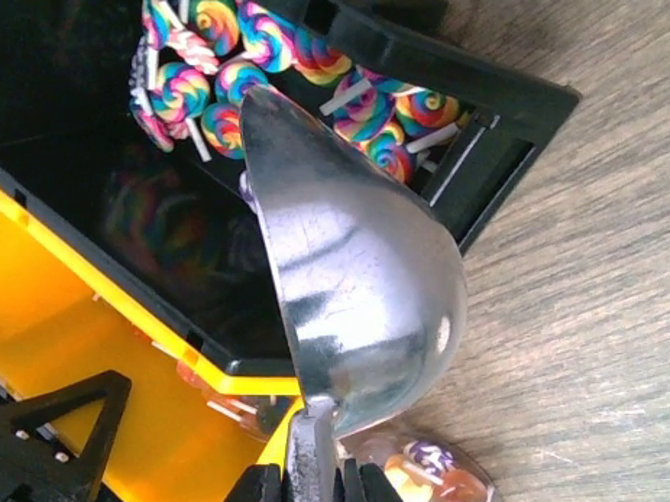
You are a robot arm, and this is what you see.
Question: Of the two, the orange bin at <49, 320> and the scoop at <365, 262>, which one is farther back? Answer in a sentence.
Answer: Between the orange bin at <49, 320> and the scoop at <365, 262>, the greater distance from the camera belongs to the orange bin.

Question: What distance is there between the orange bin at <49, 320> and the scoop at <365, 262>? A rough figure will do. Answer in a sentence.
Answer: In the real scene, the orange bin at <49, 320> and the scoop at <365, 262> are separated by 25 centimetres, point to point.

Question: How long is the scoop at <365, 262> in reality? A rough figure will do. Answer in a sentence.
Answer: The longest measurement of the scoop at <365, 262> is around 6 centimetres.

